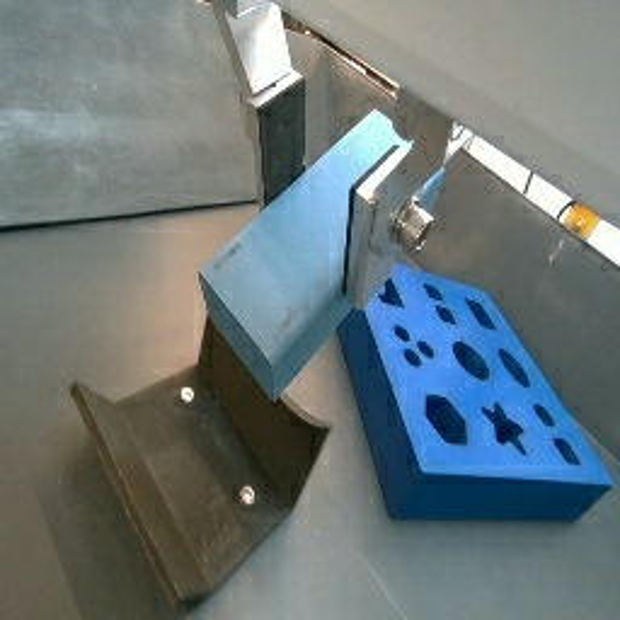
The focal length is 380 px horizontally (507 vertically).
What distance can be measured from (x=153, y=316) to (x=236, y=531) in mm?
169

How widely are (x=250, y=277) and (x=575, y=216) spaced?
57.9cm

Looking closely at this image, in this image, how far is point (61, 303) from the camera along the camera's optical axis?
0.31 m

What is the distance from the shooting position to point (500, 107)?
64 millimetres

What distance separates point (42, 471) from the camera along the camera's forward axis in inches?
9.05

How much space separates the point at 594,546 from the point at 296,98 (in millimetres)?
441

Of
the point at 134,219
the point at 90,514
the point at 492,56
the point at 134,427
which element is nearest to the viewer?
the point at 492,56

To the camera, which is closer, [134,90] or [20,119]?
[20,119]

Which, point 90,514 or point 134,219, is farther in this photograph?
point 134,219

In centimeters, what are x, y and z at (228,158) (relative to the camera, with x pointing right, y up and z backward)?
(-10.1, 15.5, -51.4)

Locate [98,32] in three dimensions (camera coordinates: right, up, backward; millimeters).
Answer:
(-219, 223, -401)

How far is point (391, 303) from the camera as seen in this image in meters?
0.44

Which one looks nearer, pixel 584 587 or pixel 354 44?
pixel 354 44

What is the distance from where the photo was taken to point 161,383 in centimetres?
29.2

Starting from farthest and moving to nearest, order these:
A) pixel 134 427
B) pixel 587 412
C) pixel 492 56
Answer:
1. pixel 587 412
2. pixel 134 427
3. pixel 492 56

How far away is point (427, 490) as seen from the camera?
289 millimetres

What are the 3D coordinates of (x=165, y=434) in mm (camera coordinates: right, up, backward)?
(-97, -67, -267)

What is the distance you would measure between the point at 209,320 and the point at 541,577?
326 mm

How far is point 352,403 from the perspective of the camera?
369 millimetres

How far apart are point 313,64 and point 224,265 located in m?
0.61

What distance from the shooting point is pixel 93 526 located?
222 millimetres

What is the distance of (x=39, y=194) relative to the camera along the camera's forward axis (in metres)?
0.35

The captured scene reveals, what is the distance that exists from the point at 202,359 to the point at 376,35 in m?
0.27
